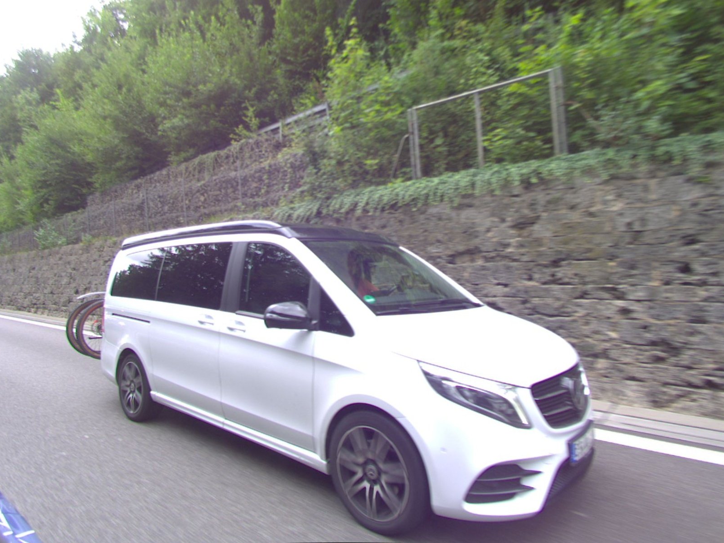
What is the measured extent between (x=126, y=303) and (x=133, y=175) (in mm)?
16231

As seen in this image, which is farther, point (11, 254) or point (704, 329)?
point (11, 254)

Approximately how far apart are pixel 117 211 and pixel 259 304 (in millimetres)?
16694

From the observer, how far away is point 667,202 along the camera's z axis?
5.17 metres

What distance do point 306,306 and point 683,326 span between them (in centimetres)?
388

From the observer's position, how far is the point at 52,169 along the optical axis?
2170 cm

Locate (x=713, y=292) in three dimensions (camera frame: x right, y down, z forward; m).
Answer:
(3.54, 0.20, 4.71)

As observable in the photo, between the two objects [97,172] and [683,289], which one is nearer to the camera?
[683,289]

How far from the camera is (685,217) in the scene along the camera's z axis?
503 cm

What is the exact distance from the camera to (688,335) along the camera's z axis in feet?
15.5

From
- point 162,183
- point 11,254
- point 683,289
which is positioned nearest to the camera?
point 683,289

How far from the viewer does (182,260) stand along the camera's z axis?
4242 millimetres

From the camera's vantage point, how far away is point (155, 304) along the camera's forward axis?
14.7 ft

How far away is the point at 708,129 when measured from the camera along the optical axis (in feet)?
16.8

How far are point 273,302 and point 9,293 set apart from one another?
978 inches

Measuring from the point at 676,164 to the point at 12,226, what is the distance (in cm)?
3726

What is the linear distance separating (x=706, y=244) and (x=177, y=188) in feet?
48.7

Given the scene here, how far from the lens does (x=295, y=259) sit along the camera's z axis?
5.31 metres

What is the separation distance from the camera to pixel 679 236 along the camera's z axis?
5020mm

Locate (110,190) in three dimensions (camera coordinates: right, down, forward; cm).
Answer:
(-1102, -344, 1935)

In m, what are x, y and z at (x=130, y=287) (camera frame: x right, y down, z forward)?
(-2.43, 0.16, 4.63)

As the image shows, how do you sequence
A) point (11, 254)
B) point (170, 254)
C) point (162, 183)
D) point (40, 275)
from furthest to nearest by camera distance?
point (11, 254) → point (40, 275) → point (162, 183) → point (170, 254)

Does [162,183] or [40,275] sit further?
[40,275]
